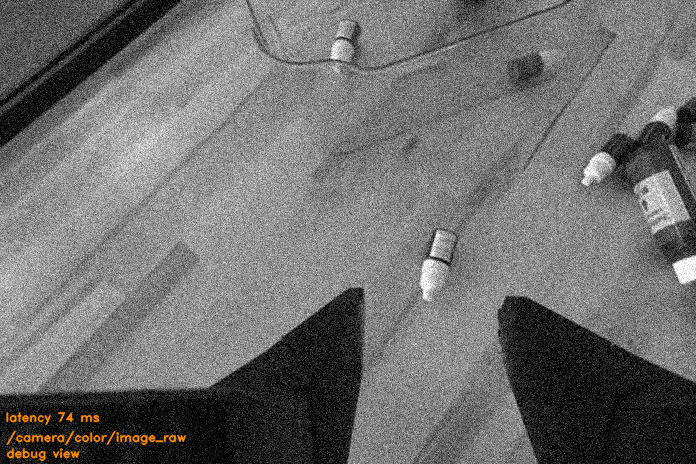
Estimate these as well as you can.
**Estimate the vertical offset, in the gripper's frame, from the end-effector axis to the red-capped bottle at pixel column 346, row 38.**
9.2 centimeters up.

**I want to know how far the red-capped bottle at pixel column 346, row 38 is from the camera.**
34.5 centimeters.

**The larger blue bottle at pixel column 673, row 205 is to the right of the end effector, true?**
Yes.

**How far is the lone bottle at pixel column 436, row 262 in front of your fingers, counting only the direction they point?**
15.5 centimeters.

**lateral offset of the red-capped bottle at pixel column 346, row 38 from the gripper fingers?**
5.4 centimeters to the left.

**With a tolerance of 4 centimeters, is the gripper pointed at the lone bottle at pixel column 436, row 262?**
No.

